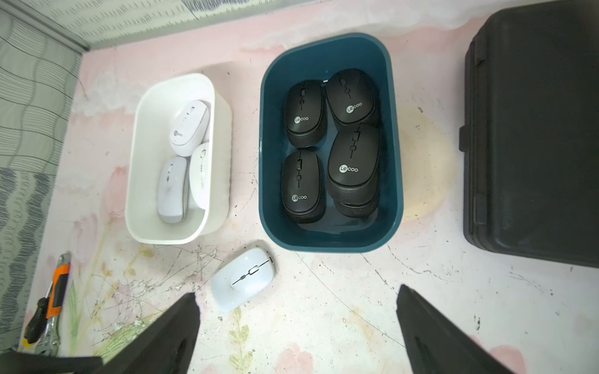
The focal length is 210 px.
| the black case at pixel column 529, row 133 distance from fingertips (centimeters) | 25 |
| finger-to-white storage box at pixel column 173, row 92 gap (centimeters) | 39 |
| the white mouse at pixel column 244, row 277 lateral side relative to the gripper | left |
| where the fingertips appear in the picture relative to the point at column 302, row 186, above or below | below |
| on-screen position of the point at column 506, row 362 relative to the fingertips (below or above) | below |
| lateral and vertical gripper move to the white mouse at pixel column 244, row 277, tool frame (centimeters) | 8 to the left, then 16 down |
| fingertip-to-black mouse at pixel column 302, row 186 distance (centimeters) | 19 |
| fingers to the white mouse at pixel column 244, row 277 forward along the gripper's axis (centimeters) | 15 |
